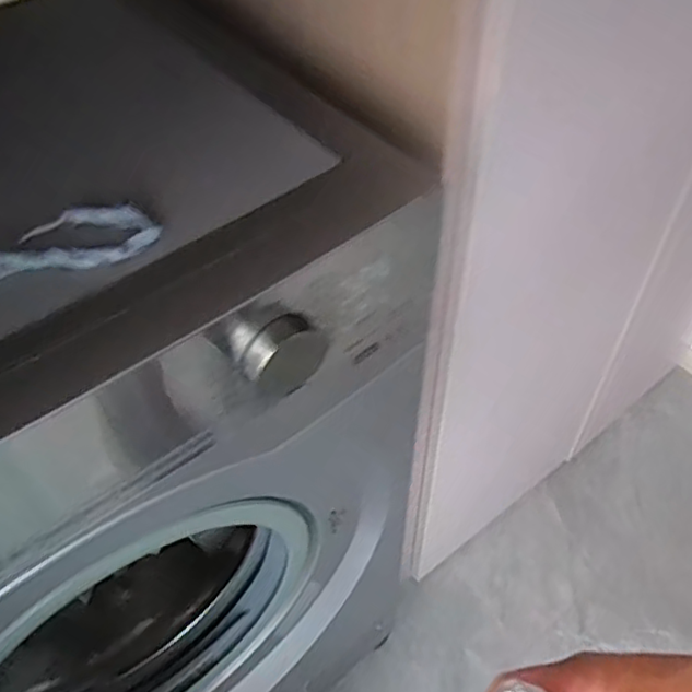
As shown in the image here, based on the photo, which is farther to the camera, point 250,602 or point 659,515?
point 659,515

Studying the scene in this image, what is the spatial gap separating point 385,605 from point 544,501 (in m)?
0.360

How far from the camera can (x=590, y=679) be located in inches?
13.30

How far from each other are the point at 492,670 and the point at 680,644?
312 millimetres

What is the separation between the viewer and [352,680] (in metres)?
1.006

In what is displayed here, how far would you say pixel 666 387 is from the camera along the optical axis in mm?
1385

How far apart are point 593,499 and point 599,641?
252 mm

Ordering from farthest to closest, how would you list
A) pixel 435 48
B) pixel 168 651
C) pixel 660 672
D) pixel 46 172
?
1. pixel 168 651
2. pixel 46 172
3. pixel 435 48
4. pixel 660 672

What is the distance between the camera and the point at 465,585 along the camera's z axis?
1.122 metres

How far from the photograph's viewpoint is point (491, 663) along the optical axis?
105.1 centimetres

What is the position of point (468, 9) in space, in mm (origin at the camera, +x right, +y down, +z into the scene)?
(81, -224, 467)

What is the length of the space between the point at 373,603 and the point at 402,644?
0.239ft

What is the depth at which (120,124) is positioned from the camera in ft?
1.826

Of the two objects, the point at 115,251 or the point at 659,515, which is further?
the point at 659,515

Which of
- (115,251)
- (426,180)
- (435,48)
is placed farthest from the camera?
(435,48)

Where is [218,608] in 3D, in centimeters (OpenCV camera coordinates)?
(-13.8, 28.3, 74.5)

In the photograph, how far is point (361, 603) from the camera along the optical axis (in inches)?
41.39

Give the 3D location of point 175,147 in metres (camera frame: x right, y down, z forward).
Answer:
(-0.140, -0.163, 0.574)

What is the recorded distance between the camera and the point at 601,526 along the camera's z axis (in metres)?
1.213

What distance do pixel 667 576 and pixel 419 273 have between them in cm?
94.9

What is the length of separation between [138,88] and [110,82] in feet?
0.067

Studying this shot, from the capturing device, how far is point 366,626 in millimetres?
1041

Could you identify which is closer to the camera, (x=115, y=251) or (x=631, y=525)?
(x=115, y=251)
